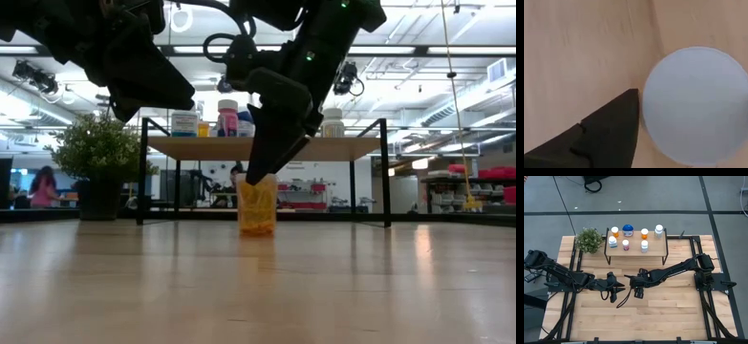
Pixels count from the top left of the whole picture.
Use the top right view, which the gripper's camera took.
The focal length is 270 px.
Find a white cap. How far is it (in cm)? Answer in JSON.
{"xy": [698, 105], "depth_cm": 10.2}
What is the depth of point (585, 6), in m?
0.166
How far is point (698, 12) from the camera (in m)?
0.174
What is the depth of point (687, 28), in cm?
17.2
